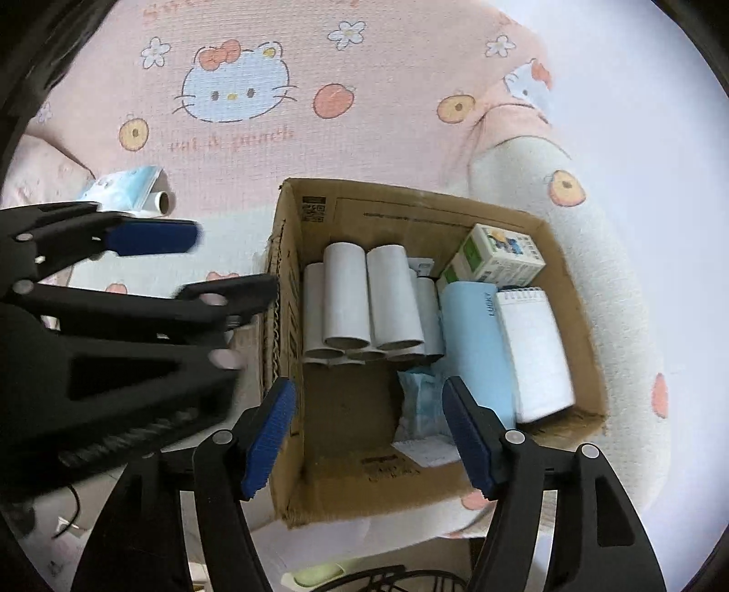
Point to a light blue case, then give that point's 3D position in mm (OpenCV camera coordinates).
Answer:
(474, 342), at (103, 34, 247)

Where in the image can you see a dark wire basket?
[387, 579]

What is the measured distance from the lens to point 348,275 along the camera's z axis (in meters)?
0.273

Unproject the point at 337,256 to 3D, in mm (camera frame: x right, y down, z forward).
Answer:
(-27, -50, 282)

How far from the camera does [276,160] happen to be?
1.425 ft

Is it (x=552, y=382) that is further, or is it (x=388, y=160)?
(x=388, y=160)

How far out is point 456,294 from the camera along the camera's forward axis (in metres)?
0.272

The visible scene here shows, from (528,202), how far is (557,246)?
3.19 inches

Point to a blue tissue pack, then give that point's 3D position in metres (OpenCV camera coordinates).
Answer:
(419,401), at (0.062, 0.106, 0.295)

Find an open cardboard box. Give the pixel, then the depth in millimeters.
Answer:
[410,195], 257 millimeters

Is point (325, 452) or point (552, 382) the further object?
point (325, 452)

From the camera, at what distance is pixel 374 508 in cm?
13.3

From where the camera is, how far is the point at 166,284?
1.093ft

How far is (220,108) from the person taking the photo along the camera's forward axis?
0.344 m

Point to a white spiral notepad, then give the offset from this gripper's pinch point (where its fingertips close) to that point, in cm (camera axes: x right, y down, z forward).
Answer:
(533,350), offset (16.2, 0.7, 10.2)

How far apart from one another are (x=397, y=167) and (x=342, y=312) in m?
0.345

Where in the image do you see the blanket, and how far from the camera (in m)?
[364,114], 0.400 m

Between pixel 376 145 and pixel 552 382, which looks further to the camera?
pixel 376 145

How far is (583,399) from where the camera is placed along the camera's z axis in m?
0.210

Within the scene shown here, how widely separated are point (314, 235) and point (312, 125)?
0.901 feet

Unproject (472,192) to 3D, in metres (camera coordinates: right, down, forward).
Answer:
(0.190, -0.198, 0.434)

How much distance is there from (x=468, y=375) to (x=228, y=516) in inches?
9.16

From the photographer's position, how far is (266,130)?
39.6cm
